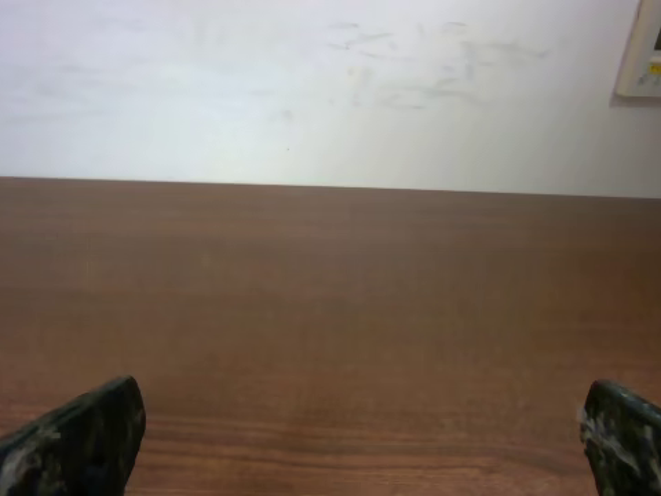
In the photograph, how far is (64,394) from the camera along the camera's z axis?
32.0 centimetres

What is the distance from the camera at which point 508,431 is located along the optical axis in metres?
0.285

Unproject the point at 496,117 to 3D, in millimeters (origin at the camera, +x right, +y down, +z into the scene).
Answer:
(219, -172, 573)

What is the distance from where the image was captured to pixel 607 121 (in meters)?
0.566

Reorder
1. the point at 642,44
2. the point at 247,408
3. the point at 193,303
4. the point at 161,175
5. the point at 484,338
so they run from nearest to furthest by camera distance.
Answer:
1. the point at 247,408
2. the point at 484,338
3. the point at 193,303
4. the point at 642,44
5. the point at 161,175

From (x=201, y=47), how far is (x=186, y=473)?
0.479 meters

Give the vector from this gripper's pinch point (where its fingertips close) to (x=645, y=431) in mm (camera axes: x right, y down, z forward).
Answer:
(47, -3, -23)

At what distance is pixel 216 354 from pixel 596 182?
56.3 cm

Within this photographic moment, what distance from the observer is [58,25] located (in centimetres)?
55.1

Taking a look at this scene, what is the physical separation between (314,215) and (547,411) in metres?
0.348

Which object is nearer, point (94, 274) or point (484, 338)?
point (484, 338)

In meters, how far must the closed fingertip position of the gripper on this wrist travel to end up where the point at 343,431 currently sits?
0.211

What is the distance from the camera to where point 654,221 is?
1.813 feet

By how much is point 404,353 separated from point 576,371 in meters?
0.133

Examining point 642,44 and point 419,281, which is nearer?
point 419,281

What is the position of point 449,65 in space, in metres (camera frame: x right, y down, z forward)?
(0.149, -0.227, 0.544)

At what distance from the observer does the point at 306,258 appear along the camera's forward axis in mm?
473

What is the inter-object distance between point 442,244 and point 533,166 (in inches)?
8.61

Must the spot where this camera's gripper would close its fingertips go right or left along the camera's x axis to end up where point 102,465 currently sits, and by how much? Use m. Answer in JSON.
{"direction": "left", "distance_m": 0.049}

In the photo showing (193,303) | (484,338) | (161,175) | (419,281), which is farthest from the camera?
(161,175)

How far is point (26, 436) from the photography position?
6.9cm

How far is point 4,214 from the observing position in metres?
0.561

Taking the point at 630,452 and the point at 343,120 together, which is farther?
the point at 343,120

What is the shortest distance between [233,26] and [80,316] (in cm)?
36.7

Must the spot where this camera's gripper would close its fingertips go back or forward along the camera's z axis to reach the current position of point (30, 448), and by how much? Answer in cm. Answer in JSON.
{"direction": "back", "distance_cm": 2.7}

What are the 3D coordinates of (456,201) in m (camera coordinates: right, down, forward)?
(0.172, -0.063, 0.597)

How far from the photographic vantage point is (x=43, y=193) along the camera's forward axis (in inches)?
24.15
